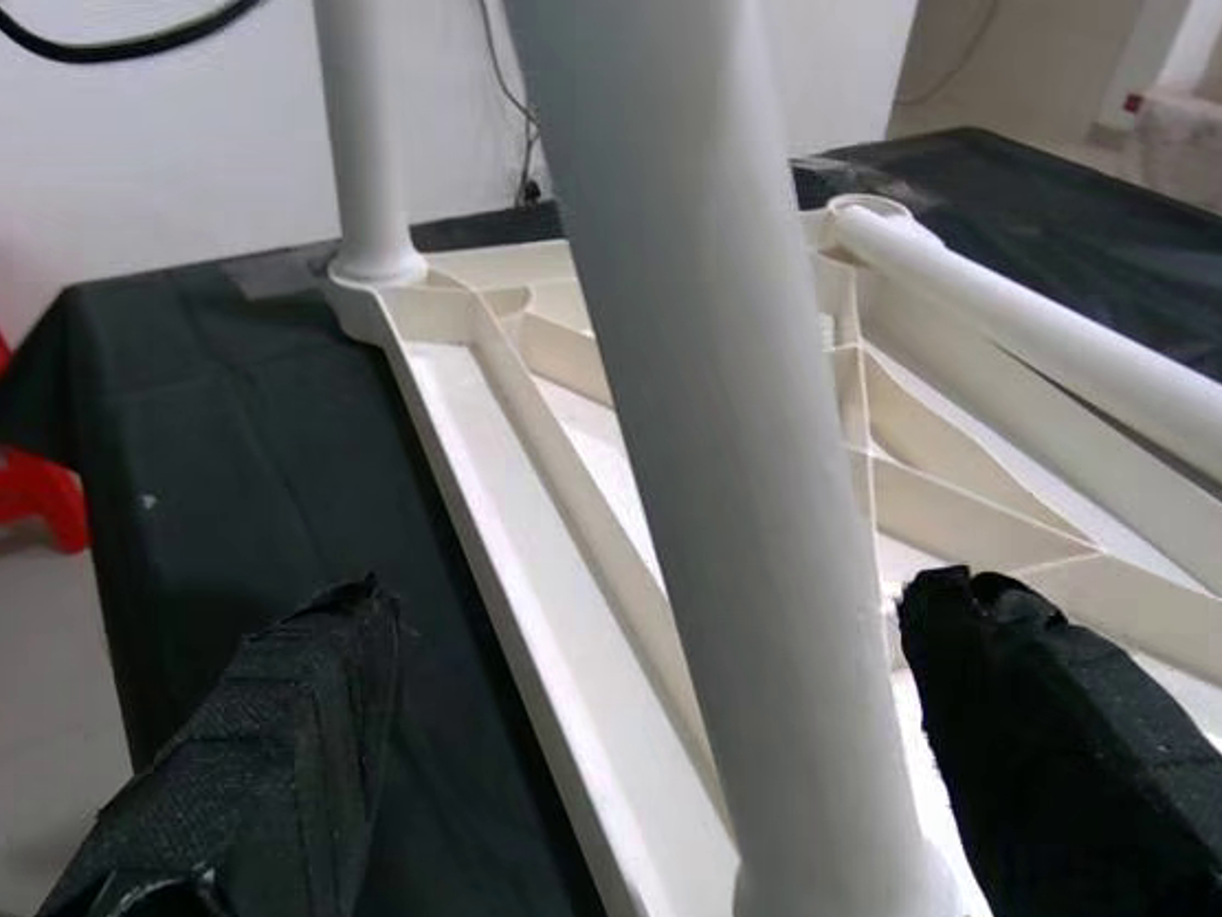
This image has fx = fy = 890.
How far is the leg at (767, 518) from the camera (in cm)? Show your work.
Physical size: about 3.2 cm
Endpoints: (655, 546), (856, 496)
Size in pixels = sqrt((856 - 655)^2 + (546 - 496)^2) = 207 px
Distance from the camera = focal length * physical size / size in pixels = 890 * 3.2 / 207 = 13.8 cm
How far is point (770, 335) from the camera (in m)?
0.121
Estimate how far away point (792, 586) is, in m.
0.133
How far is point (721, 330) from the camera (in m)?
0.119
